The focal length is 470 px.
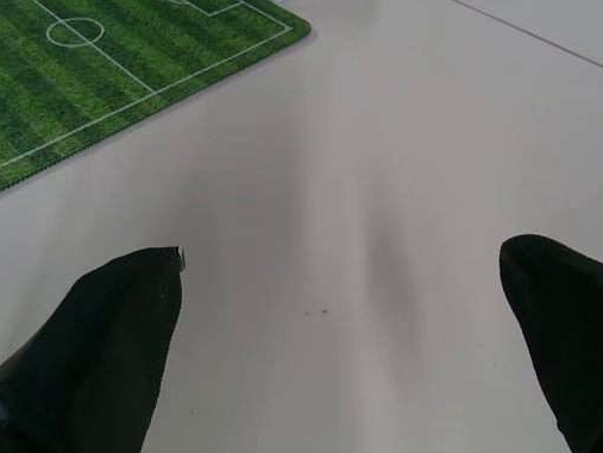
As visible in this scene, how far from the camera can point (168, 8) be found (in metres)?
0.322

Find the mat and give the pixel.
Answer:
[83,61]

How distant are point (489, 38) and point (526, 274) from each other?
27.8 centimetres

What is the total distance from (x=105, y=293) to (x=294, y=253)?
12.6 centimetres

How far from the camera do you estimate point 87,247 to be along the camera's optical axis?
19.8 centimetres

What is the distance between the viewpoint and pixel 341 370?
6.44 inches

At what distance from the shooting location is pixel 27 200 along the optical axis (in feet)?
0.704

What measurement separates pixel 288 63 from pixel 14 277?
0.186 metres

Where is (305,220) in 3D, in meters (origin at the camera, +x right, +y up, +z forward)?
(0.002, 0.003, 0.207)

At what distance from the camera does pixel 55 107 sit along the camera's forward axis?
25.3 cm

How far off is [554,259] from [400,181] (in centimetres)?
14.6

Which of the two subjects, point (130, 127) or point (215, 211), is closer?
point (215, 211)

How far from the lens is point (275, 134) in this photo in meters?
0.245

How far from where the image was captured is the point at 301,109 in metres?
0.259

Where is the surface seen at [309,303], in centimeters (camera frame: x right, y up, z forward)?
(0.3, -2.9, 18.1)

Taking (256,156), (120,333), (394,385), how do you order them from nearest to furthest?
(120,333), (394,385), (256,156)

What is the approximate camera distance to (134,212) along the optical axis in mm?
211

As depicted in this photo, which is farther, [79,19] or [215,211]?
[79,19]
